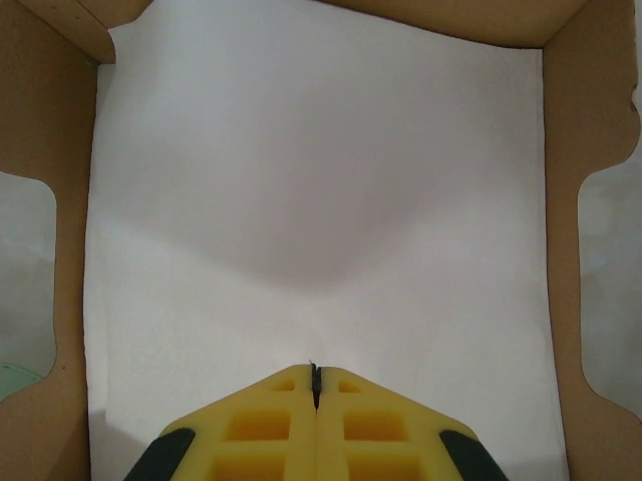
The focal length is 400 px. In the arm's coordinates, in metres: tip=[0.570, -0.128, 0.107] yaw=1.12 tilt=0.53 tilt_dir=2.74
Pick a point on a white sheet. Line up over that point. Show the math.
White sheet: at (317, 174)
Spot straight below the gripper: (321, 337)
Offset right in the image ≈ -0.002 m
Offset up in the image ≈ 0.069 m
Image right, in the arm's axes = (cos(yaw), sin(yaw)) = (cos(1.12), sin(1.12)) = (0.436, 0.900)
Image up, in the arm's axes = (-sin(yaw), cos(yaw)) = (-0.900, 0.436)
Move = offset right × image right + offset up × image up = -0.002 × (0.436, 0.900) + 0.069 × (-0.900, 0.436) = (-0.063, 0.028) m
Goal = tip + move = (0.570, -0.128) + (-0.063, 0.028) = (0.507, -0.100) m
Distance to move = √((-0.063)² + 0.028²) = 0.069 m
Lined up already (within 0.02 m)? 0.069 ≥ 0.02, so no
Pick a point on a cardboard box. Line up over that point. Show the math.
Cardboard box: at (52, 52)
Spot straight below the gripper: (321, 337)
Offset right in the image ≈ -0.107 m
Offset up in the image ≈ 0.114 m
Image right, in the arm's axes = (cos(yaw), sin(yaw)) = (cos(1.12), sin(1.12)) = (0.436, 0.900)
Image up, in the arm's axes = (-sin(yaw), cos(yaw)) = (-0.900, 0.436)
Move = offset right × image right + offset up × image up = -0.107 × (0.436, 0.900) + 0.114 × (-0.900, 0.436) = (-0.149, -0.047) m
Goal = tip + move = (0.570, -0.128) + (-0.149, -0.047) = (0.421, -0.175) m
Distance to move = √((-0.149)² + (-0.047)²) = 0.156 m
Lined up already (within 0.02 m)? 0.156 ≥ 0.02, so no
